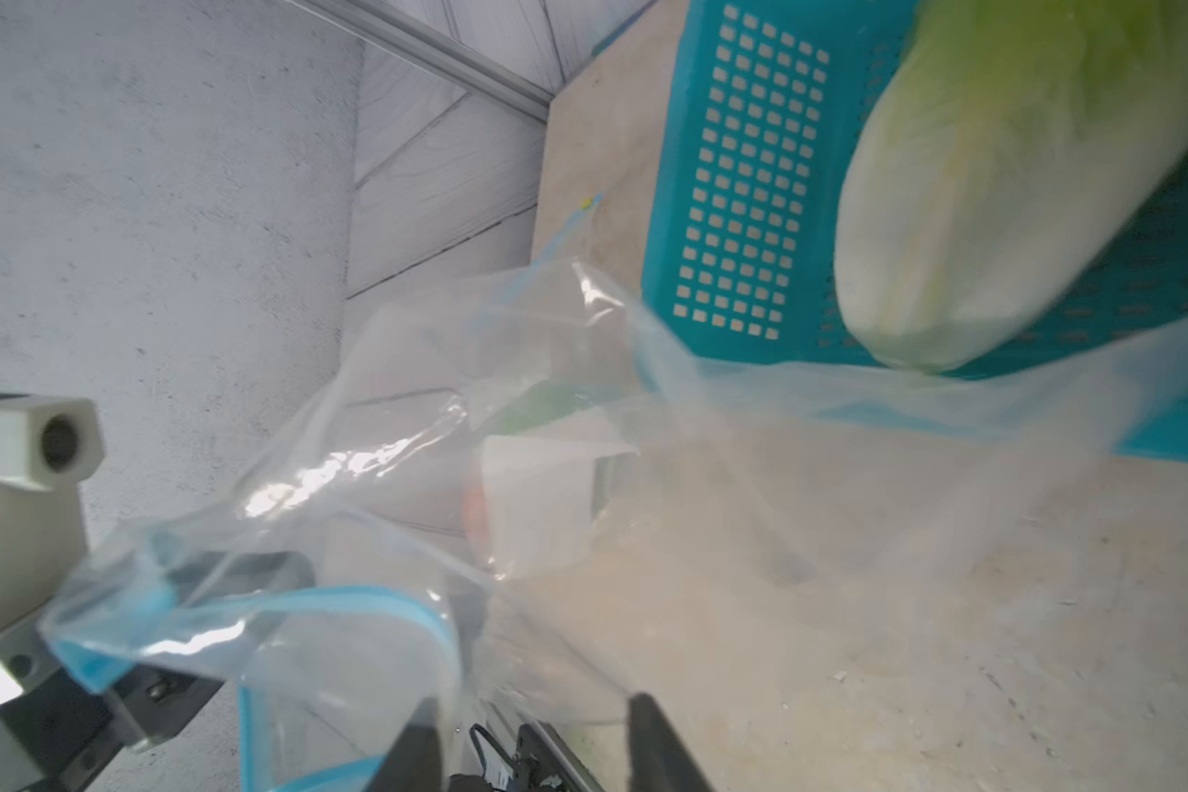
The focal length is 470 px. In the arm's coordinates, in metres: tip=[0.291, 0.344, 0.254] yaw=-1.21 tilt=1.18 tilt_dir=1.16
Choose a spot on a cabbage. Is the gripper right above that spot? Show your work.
Cabbage: at (1048, 100)
Going straight down, the gripper lands at: (1003, 632)
Gap right in the picture ≈ 0.065 m
Gap up in the picture ≈ 0.156 m
Picture right, in the arm's axes = (cos(yaw), sin(yaw)) = (cos(-1.21), sin(-1.21)) = (0.353, -0.936)
Picture up, in the arm's axes = (-sin(yaw), cos(yaw)) = (0.936, 0.353)
Move = gap right × picture right + gap up × picture up = 0.065 × (0.353, -0.936) + 0.156 × (0.936, 0.353) = (0.169, -0.006) m
Goal = tip + move = (0.291, 0.344) + (0.169, -0.006) = (0.460, 0.338) m
Length of the move = √(0.169² + (-0.006)²) = 0.169 m
Lined up (within 0.02 m)? 0.169 ≥ 0.02, so no
